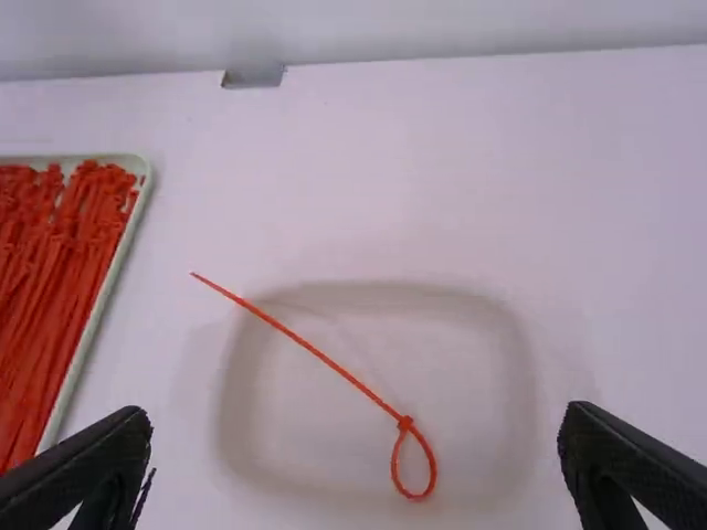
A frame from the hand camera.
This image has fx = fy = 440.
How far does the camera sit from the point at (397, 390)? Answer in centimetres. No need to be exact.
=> about 27 centimeters
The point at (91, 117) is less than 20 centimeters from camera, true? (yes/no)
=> no
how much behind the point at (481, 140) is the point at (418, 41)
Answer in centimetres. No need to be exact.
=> about 6 centimeters
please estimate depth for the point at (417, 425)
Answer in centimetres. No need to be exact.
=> about 26 centimeters
